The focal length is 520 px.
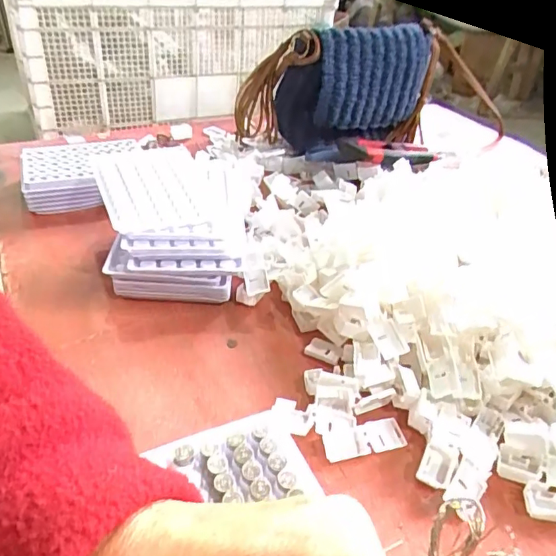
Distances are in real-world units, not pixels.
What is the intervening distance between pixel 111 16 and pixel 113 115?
1.177 ft

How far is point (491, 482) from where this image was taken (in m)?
0.313

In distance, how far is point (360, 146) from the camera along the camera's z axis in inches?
22.03

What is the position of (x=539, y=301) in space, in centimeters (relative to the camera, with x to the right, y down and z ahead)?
(25.2, 2.3, 49.6)

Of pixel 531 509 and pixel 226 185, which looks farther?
pixel 226 185

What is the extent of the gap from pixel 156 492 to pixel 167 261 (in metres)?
0.281

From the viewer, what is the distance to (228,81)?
1.588 meters

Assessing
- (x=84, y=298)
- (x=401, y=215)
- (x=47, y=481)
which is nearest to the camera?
(x=47, y=481)

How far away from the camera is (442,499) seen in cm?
30.4

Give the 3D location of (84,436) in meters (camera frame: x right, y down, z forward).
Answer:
(-0.062, 0.050, 0.164)

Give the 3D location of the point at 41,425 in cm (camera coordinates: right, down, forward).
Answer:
(-7.1, 4.4, 15.6)

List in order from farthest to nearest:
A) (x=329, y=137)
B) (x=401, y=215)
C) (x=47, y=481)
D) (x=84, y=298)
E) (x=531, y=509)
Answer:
(x=329, y=137) > (x=401, y=215) > (x=84, y=298) > (x=531, y=509) > (x=47, y=481)

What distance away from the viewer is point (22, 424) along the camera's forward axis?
0.502 feet

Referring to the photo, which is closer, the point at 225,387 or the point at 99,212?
the point at 225,387

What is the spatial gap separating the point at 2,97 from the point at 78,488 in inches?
91.63

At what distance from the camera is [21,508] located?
0.451ft

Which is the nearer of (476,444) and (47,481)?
(47,481)

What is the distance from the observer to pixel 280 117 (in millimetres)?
666

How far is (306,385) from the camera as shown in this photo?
0.364m

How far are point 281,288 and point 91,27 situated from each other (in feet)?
3.857

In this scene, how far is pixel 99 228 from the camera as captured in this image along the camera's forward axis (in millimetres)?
500

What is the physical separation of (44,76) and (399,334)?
4.661 ft

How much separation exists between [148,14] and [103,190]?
1.240 meters
